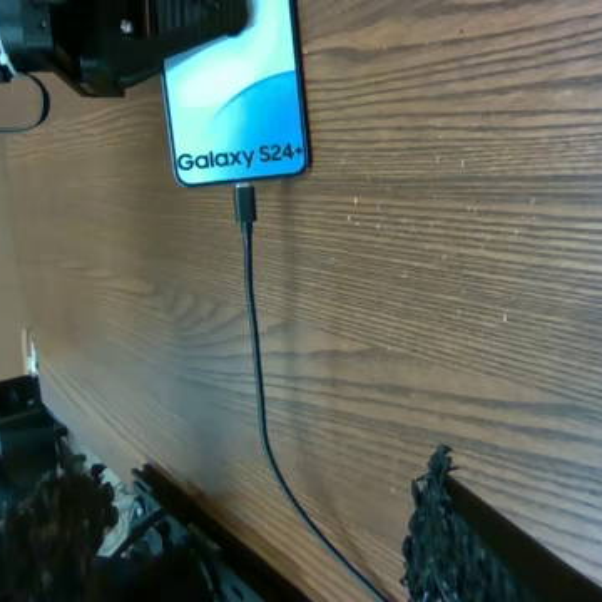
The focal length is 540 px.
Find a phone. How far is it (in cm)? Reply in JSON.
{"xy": [231, 81], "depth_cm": 30.1}
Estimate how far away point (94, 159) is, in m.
0.56
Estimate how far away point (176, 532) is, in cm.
48.1
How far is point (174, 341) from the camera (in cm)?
48.4
